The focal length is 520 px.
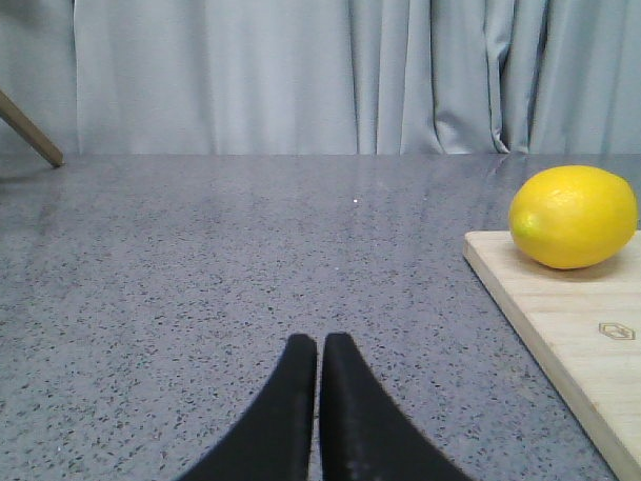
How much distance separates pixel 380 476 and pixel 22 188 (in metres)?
0.605

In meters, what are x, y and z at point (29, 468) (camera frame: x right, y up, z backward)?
(-0.117, -0.092, -0.214)

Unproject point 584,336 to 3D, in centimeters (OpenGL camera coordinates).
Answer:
(13.4, -4.8, -26.7)

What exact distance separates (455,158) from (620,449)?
20.74 inches

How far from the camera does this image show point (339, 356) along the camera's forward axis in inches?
3.94

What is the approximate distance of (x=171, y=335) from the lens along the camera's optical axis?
0.302 m

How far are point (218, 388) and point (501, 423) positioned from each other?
0.133 metres

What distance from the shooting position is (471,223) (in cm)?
46.8

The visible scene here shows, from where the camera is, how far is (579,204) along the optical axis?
11.95 inches

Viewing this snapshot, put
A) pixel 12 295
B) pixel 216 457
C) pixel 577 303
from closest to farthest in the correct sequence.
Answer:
pixel 216 457, pixel 577 303, pixel 12 295

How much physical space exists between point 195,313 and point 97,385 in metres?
0.076

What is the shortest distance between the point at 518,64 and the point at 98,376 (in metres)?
0.609

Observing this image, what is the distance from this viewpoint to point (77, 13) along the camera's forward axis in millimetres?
637

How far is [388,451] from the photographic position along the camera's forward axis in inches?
2.77

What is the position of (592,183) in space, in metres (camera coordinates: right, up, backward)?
(0.162, 0.034, -0.311)

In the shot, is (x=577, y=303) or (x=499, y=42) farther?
(x=499, y=42)

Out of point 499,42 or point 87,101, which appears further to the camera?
point 87,101

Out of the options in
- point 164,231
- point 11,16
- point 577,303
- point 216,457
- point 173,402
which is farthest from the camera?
point 11,16

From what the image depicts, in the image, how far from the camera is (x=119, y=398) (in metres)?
0.253

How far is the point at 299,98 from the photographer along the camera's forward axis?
68.7 centimetres

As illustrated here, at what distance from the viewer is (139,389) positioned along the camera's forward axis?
0.258m

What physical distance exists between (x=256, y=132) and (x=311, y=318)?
446 millimetres

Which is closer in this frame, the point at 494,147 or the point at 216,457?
the point at 216,457
